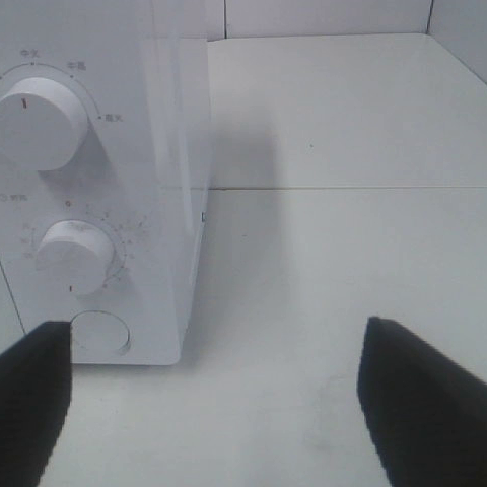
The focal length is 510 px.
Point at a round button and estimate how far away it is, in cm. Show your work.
Pixel: (39, 117)
Edge pixels: (7, 157), (72, 92)
Size in the image = √((72 - 7)² + (157 - 92)²) = 92 px
Actual size ≈ 4.0 cm
Depth = focal length × actual size / size in the image = 510 × 4.0 / 92 = 22.2 cm
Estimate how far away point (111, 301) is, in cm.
28.7
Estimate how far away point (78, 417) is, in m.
0.30
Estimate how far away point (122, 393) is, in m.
0.32
